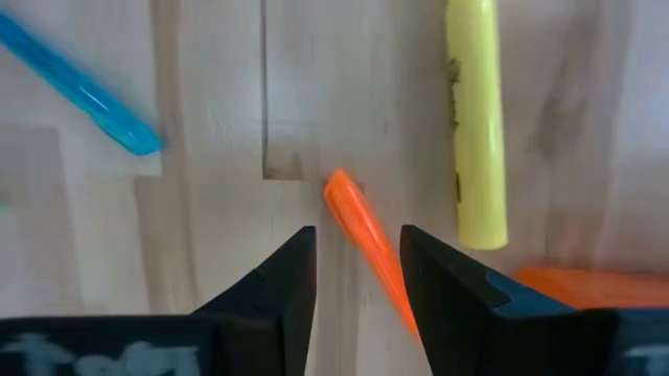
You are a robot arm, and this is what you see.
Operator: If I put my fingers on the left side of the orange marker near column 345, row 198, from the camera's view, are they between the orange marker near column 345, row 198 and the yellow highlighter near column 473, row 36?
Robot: No
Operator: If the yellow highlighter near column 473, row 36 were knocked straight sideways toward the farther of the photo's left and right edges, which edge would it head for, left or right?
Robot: Left
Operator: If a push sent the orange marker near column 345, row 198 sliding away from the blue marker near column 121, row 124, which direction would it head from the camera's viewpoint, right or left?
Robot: Right
